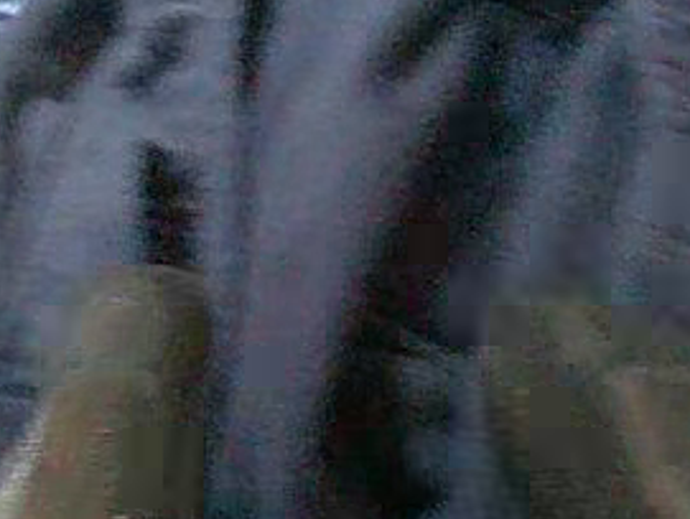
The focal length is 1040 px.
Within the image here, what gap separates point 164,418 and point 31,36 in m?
0.16

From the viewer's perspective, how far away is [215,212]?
0.535 ft

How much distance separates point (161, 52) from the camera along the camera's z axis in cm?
19.3

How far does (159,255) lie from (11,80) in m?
0.07

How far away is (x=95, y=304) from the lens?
91 mm

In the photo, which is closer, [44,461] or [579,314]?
[44,461]

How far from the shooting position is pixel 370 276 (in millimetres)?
138

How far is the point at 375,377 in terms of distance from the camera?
134mm

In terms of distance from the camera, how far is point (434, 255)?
0.472 feet

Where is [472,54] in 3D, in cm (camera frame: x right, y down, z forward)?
(1.9, -3.0, 15.3)

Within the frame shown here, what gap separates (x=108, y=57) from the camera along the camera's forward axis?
20.3 centimetres

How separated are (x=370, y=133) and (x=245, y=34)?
5.1cm

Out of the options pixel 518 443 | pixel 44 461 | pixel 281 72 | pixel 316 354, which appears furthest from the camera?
pixel 281 72

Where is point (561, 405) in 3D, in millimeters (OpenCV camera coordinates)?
(17, 11, 81)

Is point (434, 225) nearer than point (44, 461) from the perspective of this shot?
No

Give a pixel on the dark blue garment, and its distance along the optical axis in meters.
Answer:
(589, 161), 0.139 meters

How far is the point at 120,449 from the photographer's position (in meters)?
0.07
